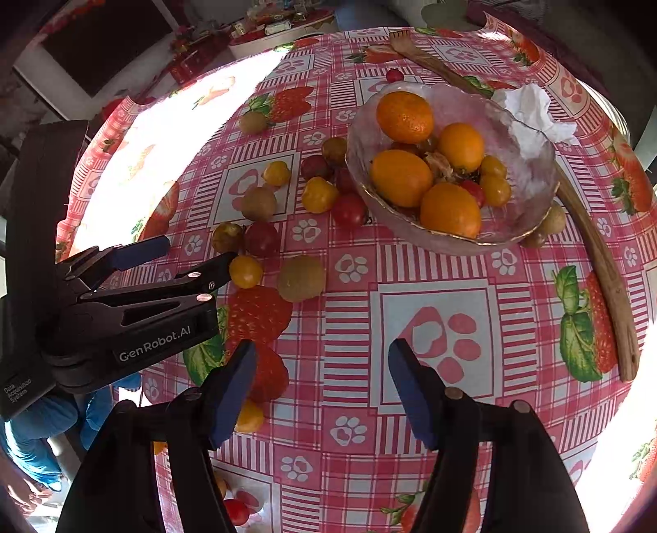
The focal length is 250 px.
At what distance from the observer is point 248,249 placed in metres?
0.152

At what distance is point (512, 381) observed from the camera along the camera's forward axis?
101 millimetres

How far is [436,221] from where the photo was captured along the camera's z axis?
0.111 m

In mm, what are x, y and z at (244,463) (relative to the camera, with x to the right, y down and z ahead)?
(-48, 116, 122)

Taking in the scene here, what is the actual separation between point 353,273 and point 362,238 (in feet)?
0.075

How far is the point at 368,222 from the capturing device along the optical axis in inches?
5.97

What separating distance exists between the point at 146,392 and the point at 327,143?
9.41 inches

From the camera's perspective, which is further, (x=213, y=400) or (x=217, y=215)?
(x=217, y=215)

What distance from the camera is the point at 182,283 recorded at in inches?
4.21

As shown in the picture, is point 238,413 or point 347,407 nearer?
point 238,413

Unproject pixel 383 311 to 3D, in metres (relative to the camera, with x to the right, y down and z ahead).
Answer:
(0.033, 0.018, 0.133)

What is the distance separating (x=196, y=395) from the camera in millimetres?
73

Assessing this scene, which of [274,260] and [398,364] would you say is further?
[274,260]

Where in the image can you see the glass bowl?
(529, 192)

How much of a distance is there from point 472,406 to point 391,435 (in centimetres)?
6.3

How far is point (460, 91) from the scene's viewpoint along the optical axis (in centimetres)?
11.4

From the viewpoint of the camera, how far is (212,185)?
0.660 feet

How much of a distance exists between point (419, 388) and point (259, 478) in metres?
0.118
